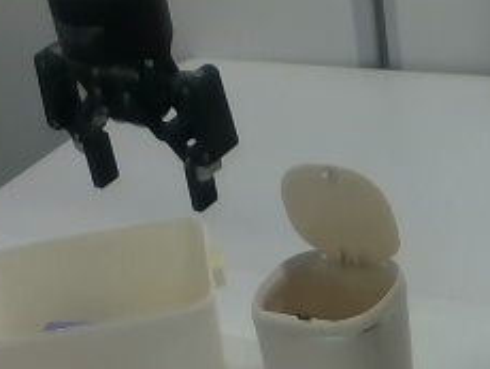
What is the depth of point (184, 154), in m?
0.869
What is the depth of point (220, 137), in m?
0.865
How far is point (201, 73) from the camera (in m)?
0.837
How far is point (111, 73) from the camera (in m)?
0.862
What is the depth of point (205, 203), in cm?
89.5
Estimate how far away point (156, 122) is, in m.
0.858
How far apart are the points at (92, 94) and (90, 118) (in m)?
0.023
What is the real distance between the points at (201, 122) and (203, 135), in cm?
0.9
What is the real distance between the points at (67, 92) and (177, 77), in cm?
11.2
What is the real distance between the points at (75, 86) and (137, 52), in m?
0.107
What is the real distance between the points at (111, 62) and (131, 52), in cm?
1.4
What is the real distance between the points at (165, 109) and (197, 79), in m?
0.046
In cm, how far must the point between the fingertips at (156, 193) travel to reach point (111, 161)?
4.6
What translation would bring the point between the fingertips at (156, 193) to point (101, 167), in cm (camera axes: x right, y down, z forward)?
-4.1, -2.0, 0.8
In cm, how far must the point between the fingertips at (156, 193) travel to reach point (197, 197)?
5.1
